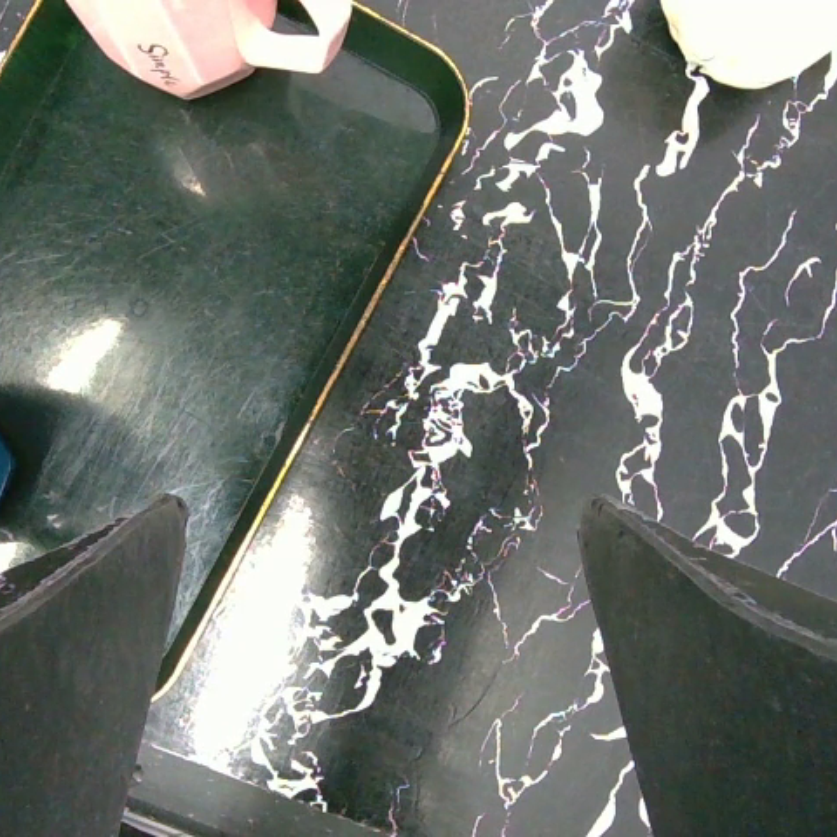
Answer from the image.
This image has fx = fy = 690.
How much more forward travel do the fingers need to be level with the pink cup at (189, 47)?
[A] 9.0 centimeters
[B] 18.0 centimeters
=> B
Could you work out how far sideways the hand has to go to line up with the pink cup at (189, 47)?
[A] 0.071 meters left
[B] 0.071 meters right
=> A
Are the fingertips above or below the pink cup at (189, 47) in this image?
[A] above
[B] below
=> B
